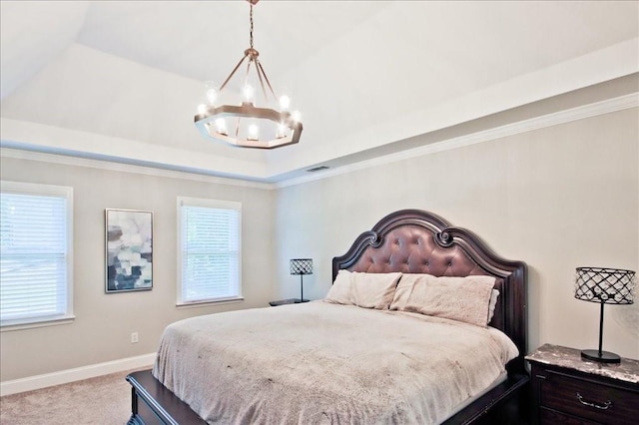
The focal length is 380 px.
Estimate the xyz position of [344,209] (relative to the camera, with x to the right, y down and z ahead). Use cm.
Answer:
(32, -4, 479)

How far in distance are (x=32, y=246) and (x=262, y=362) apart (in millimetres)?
3352

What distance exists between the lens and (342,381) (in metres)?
1.71

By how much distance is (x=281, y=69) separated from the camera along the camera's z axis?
12.3 feet

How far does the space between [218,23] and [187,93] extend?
4.12ft

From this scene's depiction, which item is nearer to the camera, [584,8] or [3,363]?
[584,8]

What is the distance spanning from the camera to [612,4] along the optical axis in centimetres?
225

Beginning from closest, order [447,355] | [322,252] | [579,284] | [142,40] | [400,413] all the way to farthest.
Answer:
1. [400,413]
2. [447,355]
3. [579,284]
4. [142,40]
5. [322,252]

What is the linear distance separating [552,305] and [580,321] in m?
0.20

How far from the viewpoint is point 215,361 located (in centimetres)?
224

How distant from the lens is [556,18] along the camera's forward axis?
7.94 ft

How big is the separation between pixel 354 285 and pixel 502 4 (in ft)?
8.76

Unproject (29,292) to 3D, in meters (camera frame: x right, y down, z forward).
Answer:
(-3.00, 0.83, 3.92)

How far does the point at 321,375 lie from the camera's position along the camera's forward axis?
1.78 metres

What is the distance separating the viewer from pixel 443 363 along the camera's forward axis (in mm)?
2068

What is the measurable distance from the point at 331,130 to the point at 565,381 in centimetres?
313

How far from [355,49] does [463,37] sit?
0.91 m

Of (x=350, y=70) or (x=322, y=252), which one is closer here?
(x=350, y=70)

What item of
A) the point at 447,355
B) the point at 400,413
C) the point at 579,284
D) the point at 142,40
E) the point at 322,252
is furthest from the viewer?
the point at 322,252

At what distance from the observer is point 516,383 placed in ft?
8.77

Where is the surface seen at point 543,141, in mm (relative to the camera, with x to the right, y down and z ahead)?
(1833, -584, 3096)

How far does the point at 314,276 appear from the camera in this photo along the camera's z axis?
5145 millimetres
